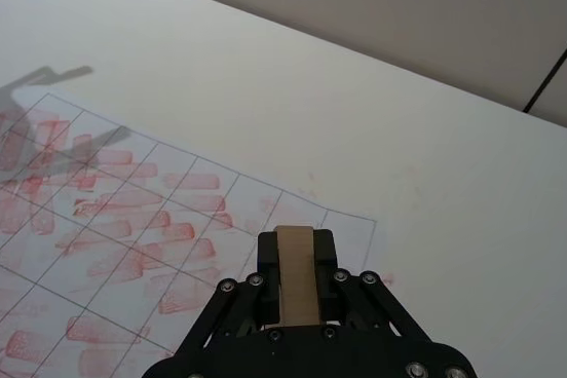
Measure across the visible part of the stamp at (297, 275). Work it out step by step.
True size ≈ 1.3 cm
Edge pixels: (280, 275), (314, 275)
Apparent size = 314 - 280 = 34 px
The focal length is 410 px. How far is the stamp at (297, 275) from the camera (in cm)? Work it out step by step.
Distance from the camera = focal length * true size / apparent size = 410 * 1.3 / 34 = 15.7 cm
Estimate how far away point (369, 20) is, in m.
0.389
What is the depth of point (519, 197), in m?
0.295
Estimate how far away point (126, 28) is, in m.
0.359
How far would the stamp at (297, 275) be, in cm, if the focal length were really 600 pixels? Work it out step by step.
Distance from the camera = focal length * true size / apparent size = 600 * 1.3 / 34 = 22.9 cm
